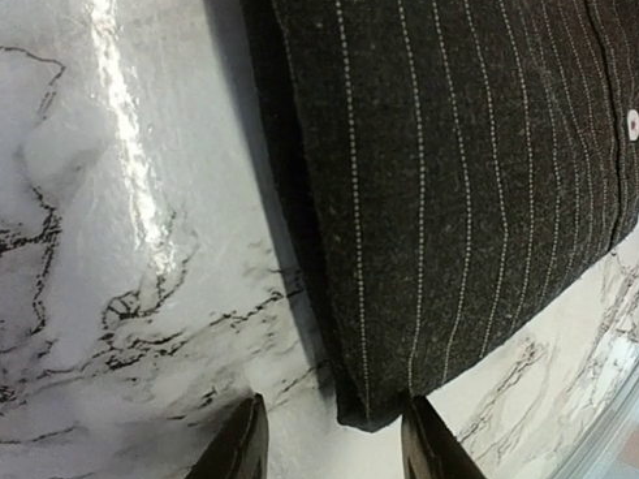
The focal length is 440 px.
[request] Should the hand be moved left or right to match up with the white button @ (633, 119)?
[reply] right
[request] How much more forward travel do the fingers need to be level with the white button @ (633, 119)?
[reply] 7.0 cm
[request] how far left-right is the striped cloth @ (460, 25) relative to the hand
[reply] right 2.4 cm
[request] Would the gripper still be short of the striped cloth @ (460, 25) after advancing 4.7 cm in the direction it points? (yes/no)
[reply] no
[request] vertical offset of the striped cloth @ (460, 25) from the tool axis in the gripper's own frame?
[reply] up 8.3 cm
